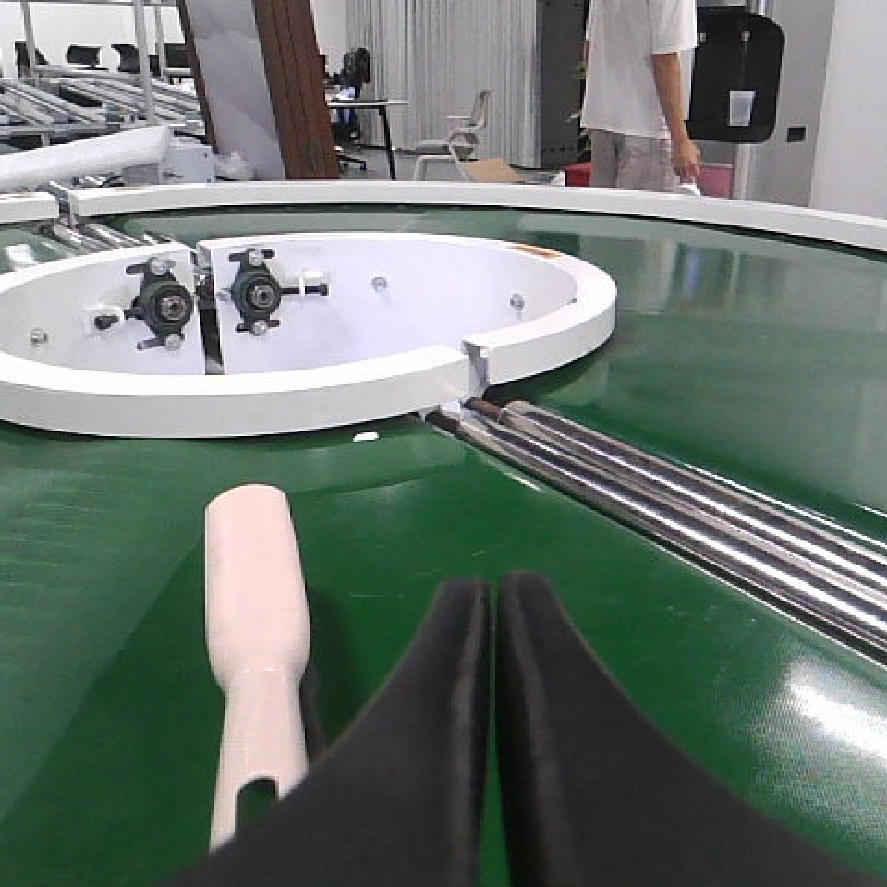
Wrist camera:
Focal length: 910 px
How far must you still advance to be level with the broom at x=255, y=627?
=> ~18.0 centimeters.
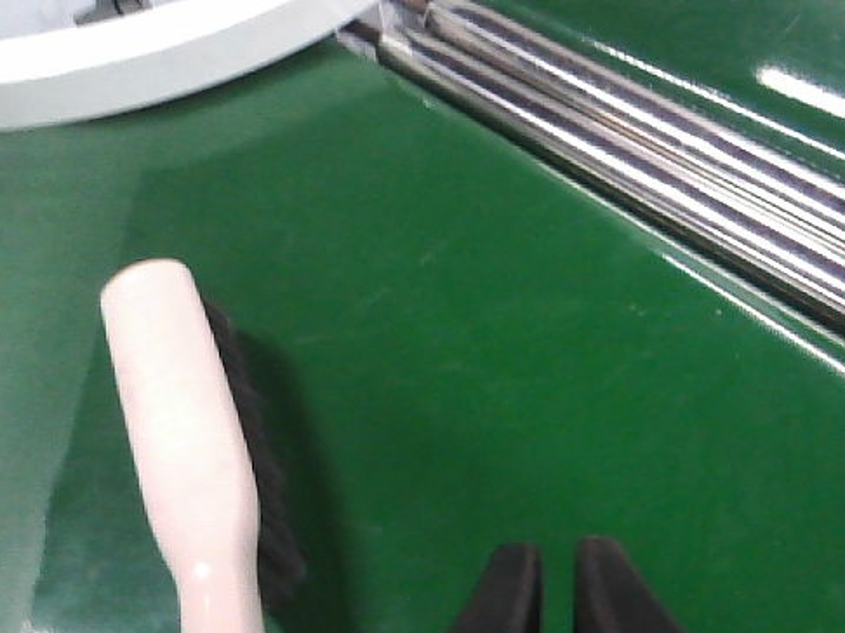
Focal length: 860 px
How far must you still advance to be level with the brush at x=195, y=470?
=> ~16.6 centimeters.
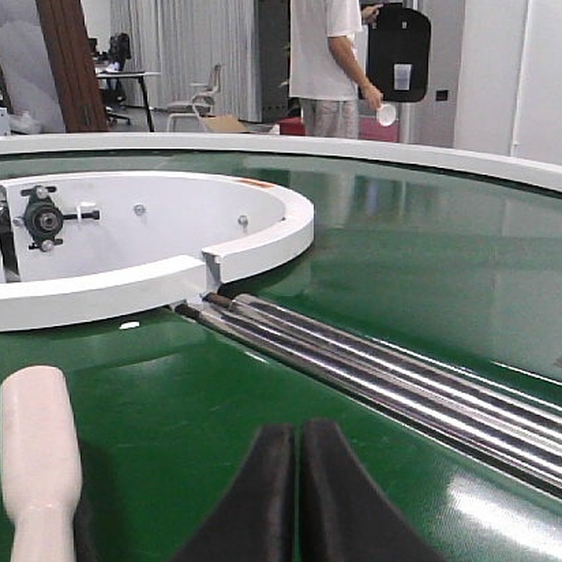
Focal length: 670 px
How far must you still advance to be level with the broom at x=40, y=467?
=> ~17.5 centimeters.
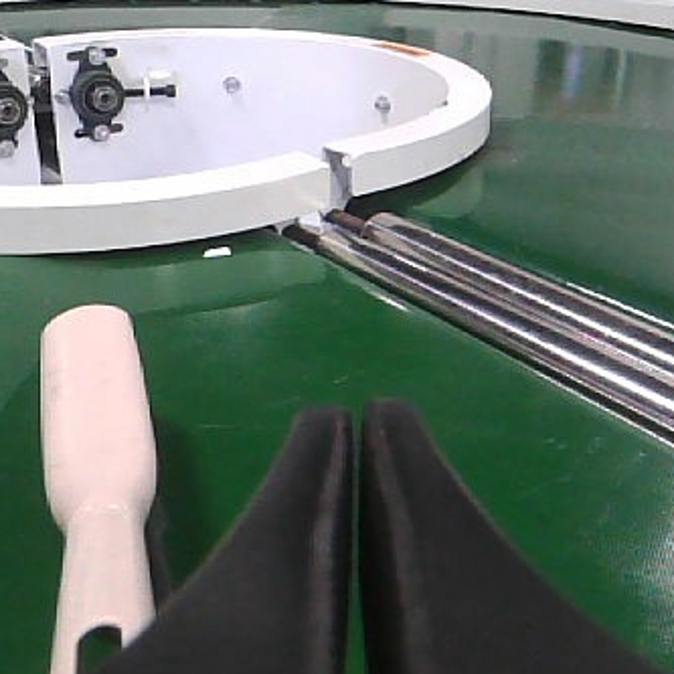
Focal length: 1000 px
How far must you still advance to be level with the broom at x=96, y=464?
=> ~17.8 centimeters.
